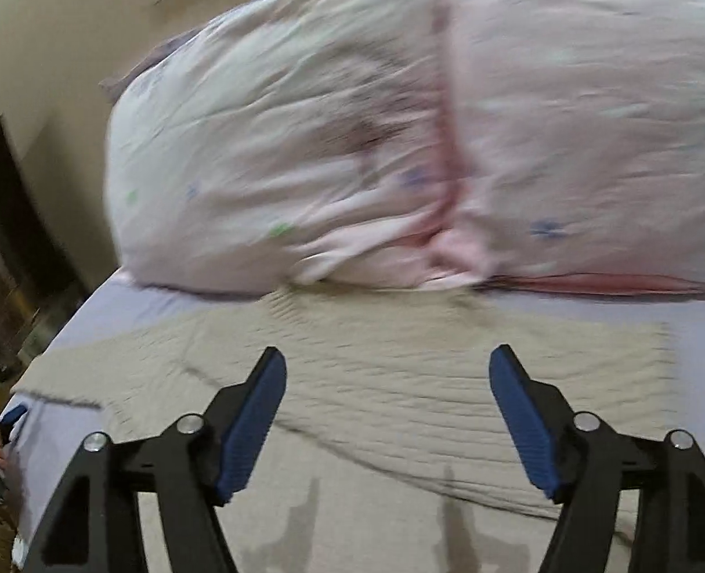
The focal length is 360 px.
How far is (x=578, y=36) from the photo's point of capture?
0.474 feet

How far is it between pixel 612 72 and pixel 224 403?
25.3cm

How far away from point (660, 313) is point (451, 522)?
0.732 ft

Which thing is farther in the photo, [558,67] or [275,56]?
[275,56]

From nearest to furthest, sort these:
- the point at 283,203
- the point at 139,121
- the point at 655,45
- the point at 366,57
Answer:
the point at 655,45 → the point at 366,57 → the point at 283,203 → the point at 139,121

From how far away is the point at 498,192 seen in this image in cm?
23.2

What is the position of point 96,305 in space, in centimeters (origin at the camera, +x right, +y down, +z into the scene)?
(-43.4, 3.7, 48.8)

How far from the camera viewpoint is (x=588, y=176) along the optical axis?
0.187 m

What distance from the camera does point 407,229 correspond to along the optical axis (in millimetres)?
277

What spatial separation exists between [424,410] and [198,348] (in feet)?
0.741

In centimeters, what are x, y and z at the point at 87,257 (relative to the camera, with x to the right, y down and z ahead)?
(-89.8, -8.1, 95.9)

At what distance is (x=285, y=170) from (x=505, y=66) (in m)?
0.187

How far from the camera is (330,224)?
278mm

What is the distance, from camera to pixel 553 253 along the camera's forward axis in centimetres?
23.3

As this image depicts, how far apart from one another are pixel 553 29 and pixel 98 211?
1091 millimetres

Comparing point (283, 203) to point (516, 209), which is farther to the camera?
point (283, 203)

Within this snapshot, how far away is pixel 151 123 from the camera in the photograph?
357mm

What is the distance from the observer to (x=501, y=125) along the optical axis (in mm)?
208

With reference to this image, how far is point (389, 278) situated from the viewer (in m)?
0.285

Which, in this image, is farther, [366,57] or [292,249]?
[292,249]

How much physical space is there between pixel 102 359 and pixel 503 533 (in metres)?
0.445

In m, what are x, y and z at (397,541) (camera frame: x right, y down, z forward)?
(0.021, 0.139, 0.157)

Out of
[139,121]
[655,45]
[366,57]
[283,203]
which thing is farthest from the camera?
[139,121]
